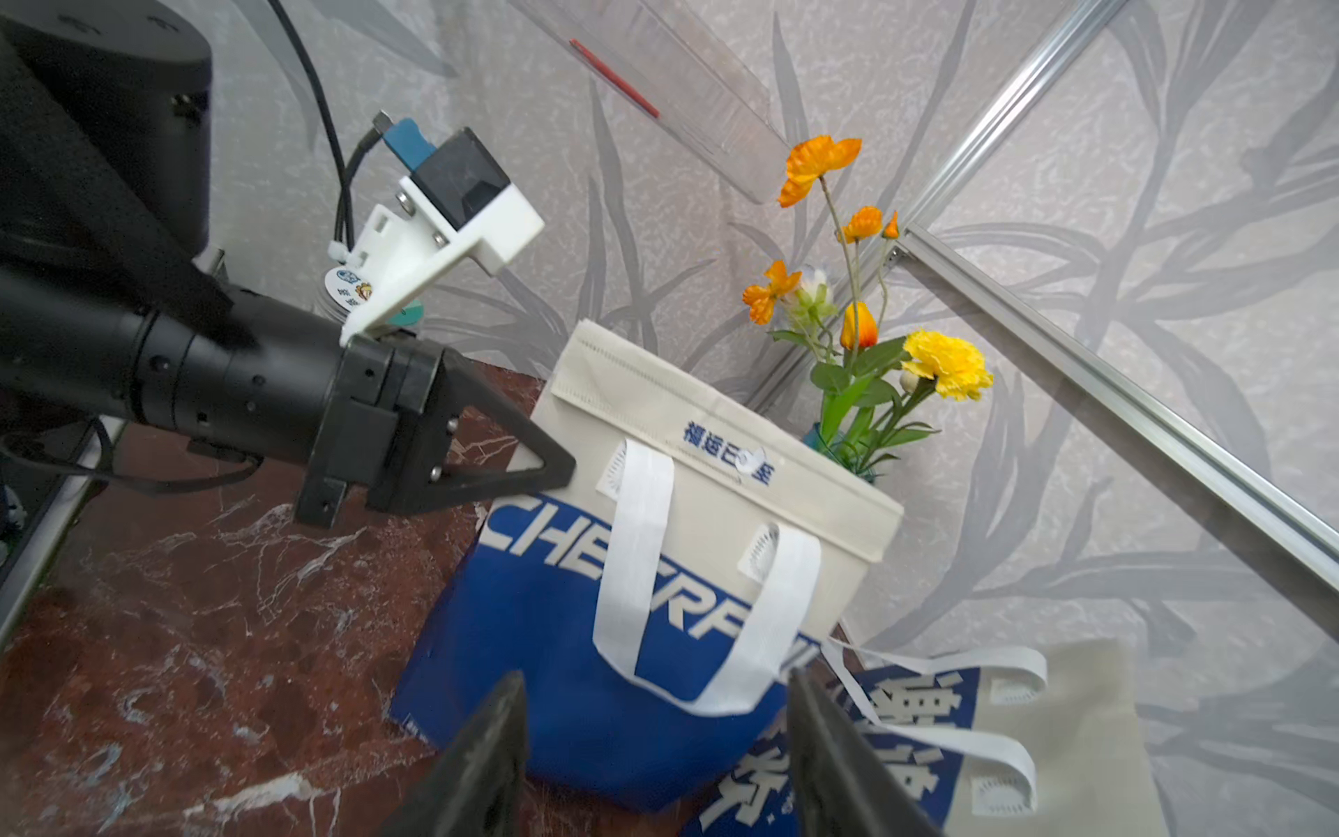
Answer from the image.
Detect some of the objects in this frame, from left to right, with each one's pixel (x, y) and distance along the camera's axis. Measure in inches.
orange and yellow flower: [761, 300], 22.2 in
orange and yellow flower: [808, 160], 14.8 in
orange and yellow flower: [858, 317], 17.2 in
orange and yellow flower: [866, 222], 18.1 in

